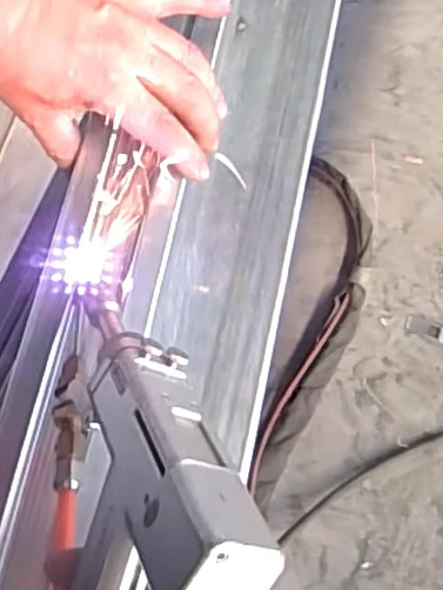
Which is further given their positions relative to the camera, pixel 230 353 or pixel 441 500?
pixel 441 500

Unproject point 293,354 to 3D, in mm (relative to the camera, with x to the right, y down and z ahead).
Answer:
(131, 107, 1345)

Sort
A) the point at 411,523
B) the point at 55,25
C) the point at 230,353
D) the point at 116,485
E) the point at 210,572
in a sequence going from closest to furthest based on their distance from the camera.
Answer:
the point at 210,572
the point at 116,485
the point at 55,25
the point at 230,353
the point at 411,523

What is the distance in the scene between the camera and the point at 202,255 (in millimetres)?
556

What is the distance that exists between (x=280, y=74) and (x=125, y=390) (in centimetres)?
34.1

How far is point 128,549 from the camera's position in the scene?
29.4cm

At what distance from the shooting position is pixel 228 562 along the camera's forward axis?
25.2 centimetres

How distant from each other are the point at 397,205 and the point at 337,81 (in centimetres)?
28.8

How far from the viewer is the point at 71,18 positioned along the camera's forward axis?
416 millimetres

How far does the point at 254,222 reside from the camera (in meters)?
0.540

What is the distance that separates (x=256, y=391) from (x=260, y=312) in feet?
0.185

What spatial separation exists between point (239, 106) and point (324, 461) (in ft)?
2.864

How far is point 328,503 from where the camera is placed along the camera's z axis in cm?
128.1

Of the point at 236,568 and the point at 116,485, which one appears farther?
the point at 116,485

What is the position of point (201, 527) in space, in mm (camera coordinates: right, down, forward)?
(-7, 79, 258)

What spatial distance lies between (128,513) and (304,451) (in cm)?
106.1

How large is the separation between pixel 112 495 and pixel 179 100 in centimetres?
23.7

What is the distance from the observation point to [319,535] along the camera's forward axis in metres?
1.274

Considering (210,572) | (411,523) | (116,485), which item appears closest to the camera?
(210,572)

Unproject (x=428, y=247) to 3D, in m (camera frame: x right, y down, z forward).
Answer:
(0.399, -0.092, 1.405)

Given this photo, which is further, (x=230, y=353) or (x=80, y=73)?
(x=230, y=353)

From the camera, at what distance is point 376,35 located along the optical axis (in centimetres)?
150.4

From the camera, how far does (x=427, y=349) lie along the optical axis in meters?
1.346
